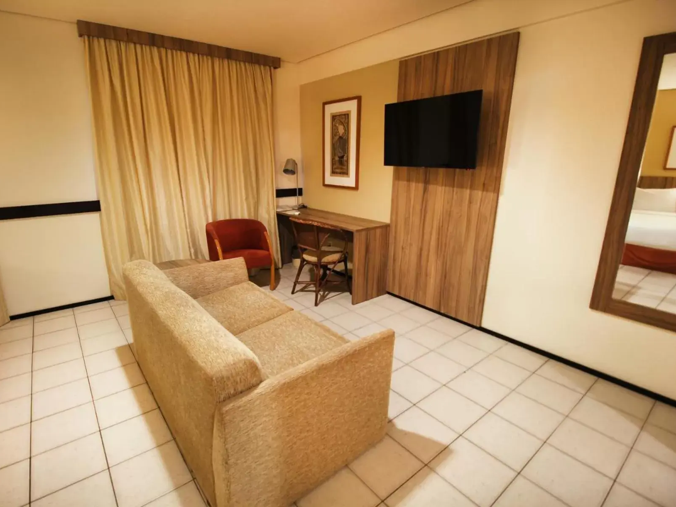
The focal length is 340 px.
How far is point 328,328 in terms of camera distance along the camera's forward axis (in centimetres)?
203

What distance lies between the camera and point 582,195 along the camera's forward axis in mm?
2310

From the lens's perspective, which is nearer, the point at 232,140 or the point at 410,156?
the point at 410,156

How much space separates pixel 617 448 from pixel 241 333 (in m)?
2.12

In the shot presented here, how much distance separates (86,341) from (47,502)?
1.54 metres

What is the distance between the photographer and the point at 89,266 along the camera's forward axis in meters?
3.29

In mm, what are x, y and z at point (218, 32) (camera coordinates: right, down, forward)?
(-1116, -2058, 3144)

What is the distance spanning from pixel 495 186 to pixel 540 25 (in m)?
1.07

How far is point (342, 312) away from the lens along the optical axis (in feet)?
10.8

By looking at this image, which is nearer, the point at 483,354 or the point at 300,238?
the point at 483,354

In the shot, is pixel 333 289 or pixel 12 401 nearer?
pixel 12 401

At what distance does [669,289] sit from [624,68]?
7.75ft

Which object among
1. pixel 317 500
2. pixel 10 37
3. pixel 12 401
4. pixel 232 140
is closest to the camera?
pixel 317 500

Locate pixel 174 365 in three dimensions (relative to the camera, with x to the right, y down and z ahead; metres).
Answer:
(-0.68, 0.47, 1.40)

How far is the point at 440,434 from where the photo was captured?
1886mm

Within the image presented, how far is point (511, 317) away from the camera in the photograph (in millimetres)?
2812

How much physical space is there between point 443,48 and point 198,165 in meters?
2.64

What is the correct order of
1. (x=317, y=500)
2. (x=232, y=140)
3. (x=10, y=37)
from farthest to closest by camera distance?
1. (x=232, y=140)
2. (x=10, y=37)
3. (x=317, y=500)

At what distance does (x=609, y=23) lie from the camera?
6.79 feet

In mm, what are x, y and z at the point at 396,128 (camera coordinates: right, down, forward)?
(529, -1146, 3149)

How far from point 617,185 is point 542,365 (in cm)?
131

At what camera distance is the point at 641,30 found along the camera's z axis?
6.50 feet

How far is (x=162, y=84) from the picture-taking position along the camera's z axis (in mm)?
3283
